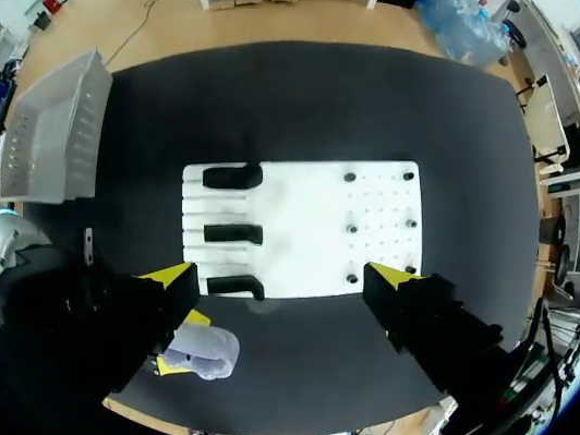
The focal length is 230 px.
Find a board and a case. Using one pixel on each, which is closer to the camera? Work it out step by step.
Board: pixel (304, 205), depth ≈ 25.9 cm
Case: pixel (204, 350), depth ≈ 9.1 cm
Depths: 9.1 < 25.9
Closer: case
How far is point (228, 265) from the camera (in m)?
0.249
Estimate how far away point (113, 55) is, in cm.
112.8
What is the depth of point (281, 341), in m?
0.245
